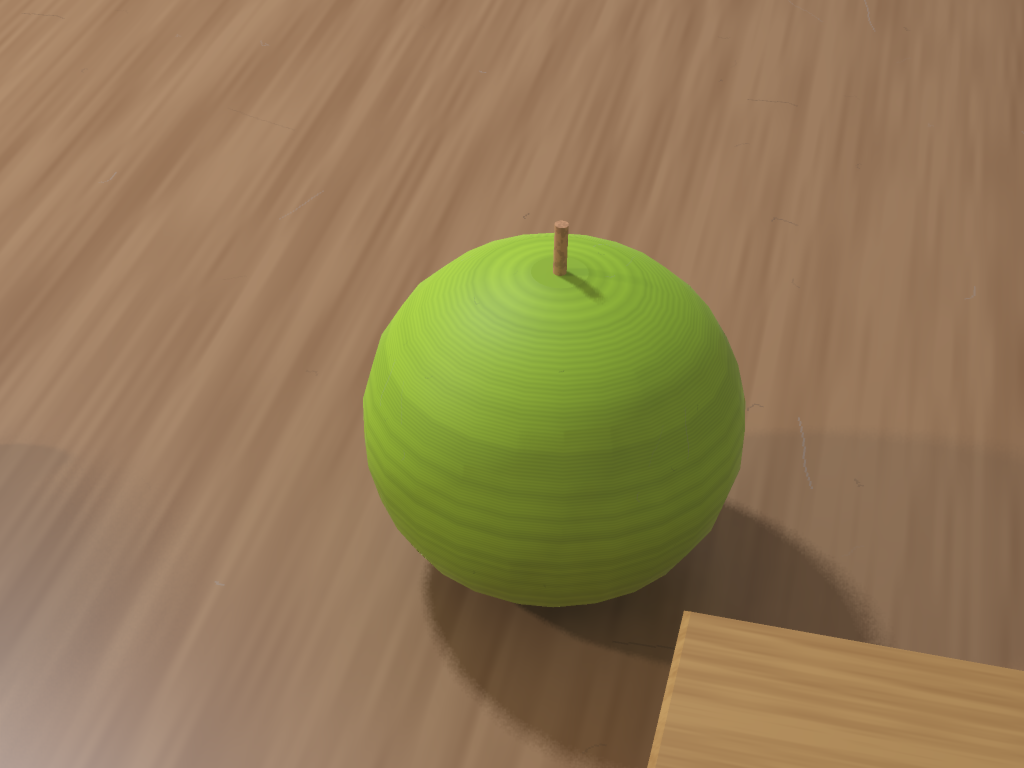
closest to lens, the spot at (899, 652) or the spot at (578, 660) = the spot at (899, 652)
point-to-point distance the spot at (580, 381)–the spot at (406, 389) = 0.03 m
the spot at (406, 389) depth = 0.32 m
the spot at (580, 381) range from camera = 0.31 m
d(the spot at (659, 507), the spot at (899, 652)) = 0.05 m
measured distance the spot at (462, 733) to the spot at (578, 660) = 0.03 m
